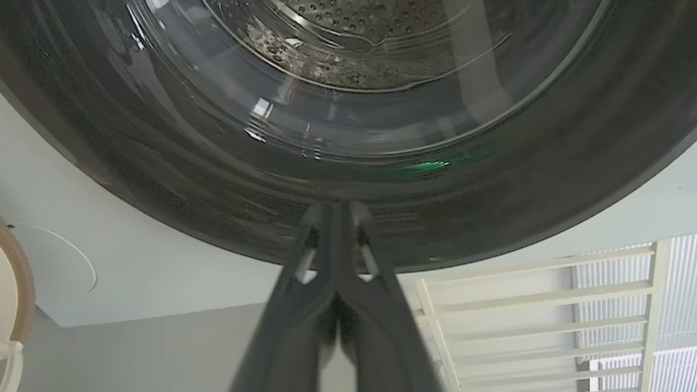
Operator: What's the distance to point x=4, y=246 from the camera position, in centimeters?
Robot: 40.0 centimeters
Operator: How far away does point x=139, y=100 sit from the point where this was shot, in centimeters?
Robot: 35.4 centimeters
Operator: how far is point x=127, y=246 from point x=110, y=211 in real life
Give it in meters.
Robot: 0.039 meters
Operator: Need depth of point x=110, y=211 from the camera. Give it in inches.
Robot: 17.0 inches
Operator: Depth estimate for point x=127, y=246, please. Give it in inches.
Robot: 17.8 inches
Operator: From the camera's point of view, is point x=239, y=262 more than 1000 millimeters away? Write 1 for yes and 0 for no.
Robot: 0
